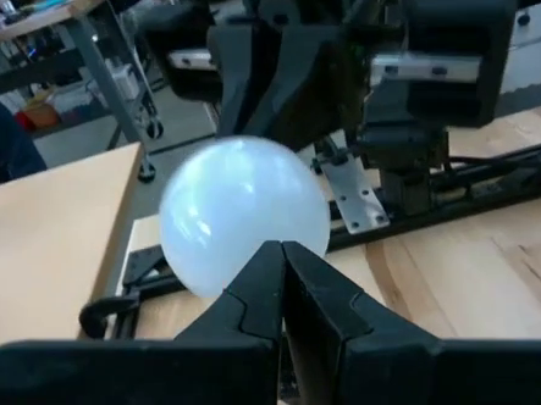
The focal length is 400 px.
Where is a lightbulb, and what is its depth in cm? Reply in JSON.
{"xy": [242, 215], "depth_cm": 13.0}
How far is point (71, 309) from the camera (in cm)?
52.6
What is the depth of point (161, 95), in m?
3.488
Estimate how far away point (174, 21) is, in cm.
21.7
